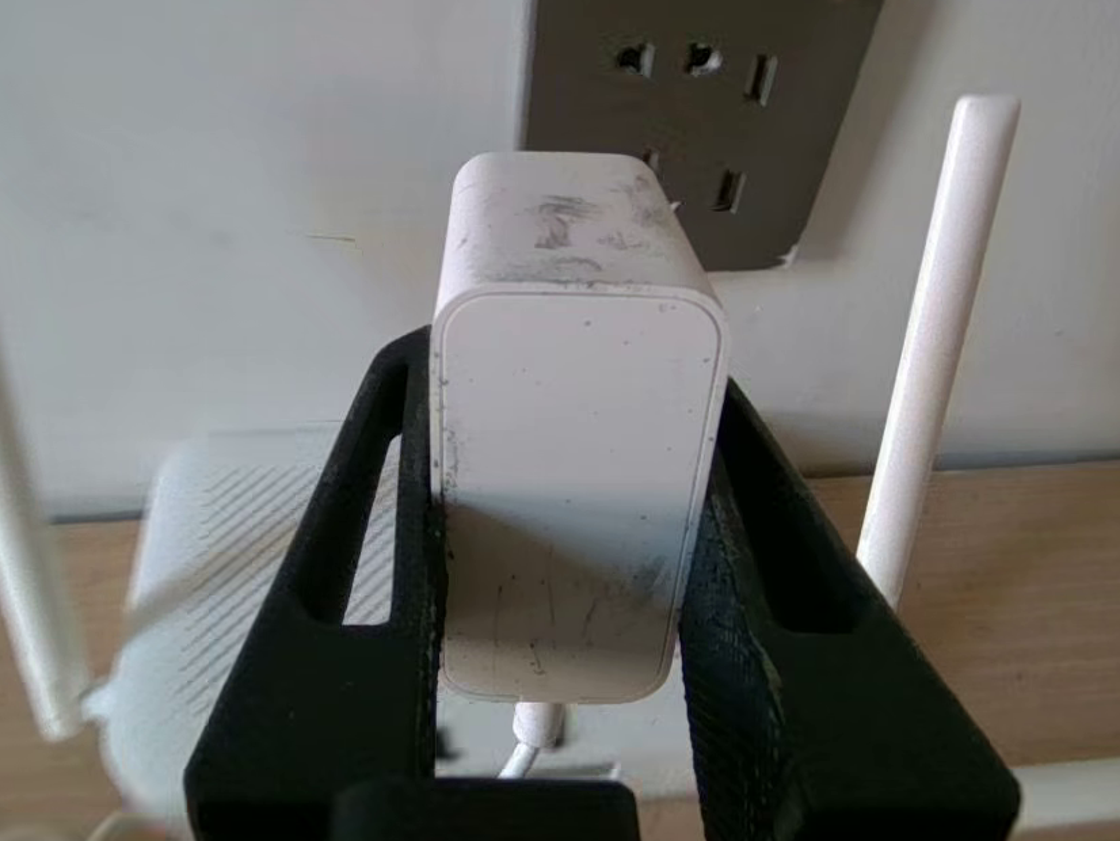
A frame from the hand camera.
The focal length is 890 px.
Question: In the camera's image, would moving the white router straight to the right head it toward the dark grey wall socket?
Answer: yes

Question: With the origin at the white adapter and x increasing to the right in the image, is the white router's x coordinate positive or negative?
Answer: negative

Question: Would the white adapter need a longer hook than the dark grey wall socket to pull it in to the camera?
Answer: no

Question: Towing the white adapter and the white router away from the lens together, is the white adapter the trailing one?
Answer: yes

